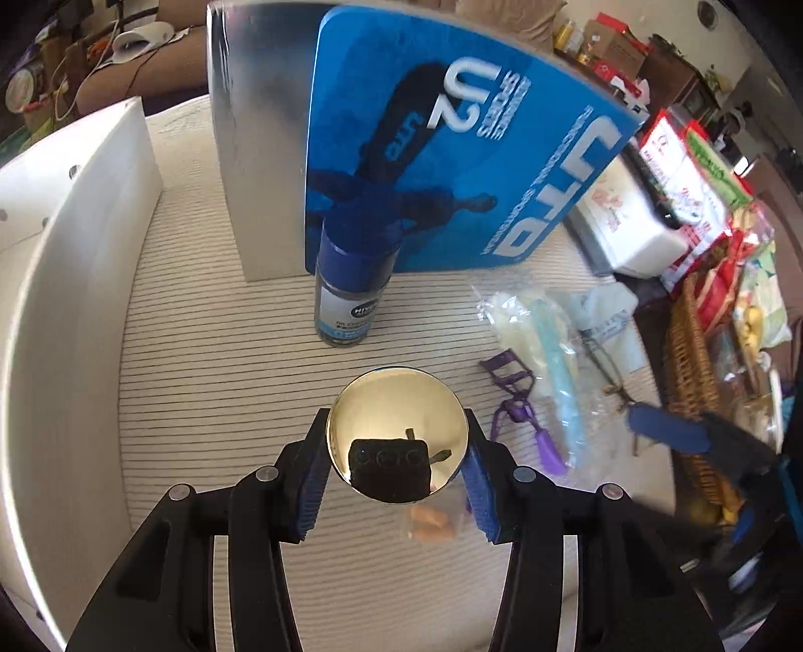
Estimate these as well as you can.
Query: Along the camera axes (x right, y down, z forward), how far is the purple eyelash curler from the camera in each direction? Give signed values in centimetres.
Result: 7.9, 5.0, 18.5
